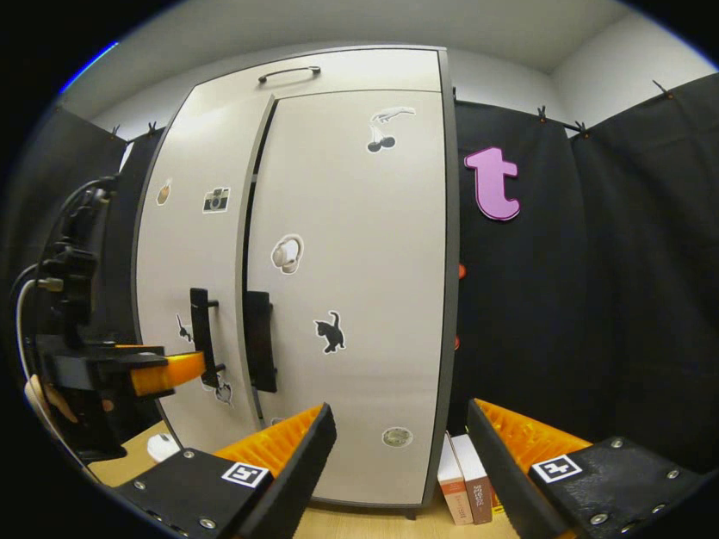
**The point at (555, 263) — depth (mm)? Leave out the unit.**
722

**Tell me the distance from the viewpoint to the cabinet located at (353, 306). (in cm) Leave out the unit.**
31.9

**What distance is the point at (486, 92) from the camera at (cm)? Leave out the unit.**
110.5

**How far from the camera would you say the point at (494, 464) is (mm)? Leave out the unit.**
75

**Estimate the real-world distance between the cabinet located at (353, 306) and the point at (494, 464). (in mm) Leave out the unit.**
255

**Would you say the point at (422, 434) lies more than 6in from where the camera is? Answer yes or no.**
yes

